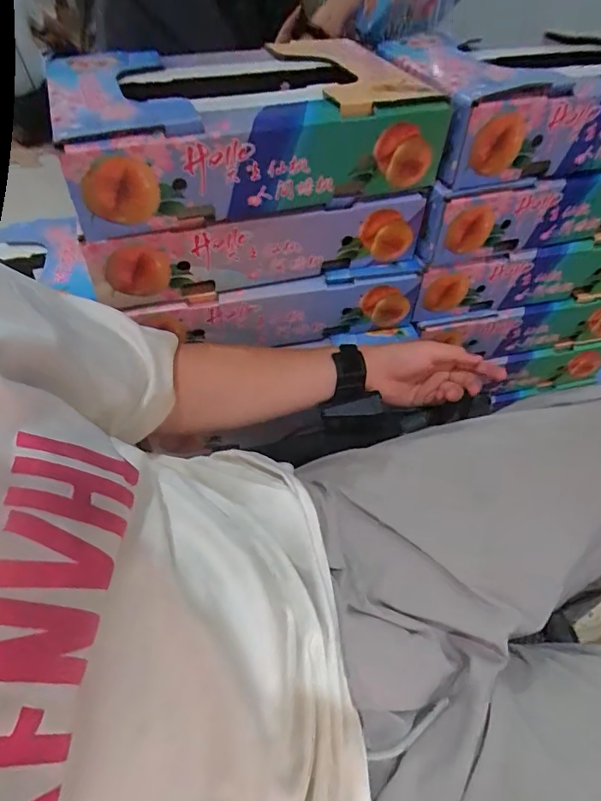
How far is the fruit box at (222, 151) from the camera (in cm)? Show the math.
Edge pixels: (61, 154), (448, 100)
Actual size ≈ 46.8 cm
Apparent size = sqrt((448 - 61)^2 + (154 - 100)^2) = 391 px
Focal length ≈ 480 px
Distance = focal length * actual size / apparent size = 480 * 46.8 / 391 = 57.5 cm
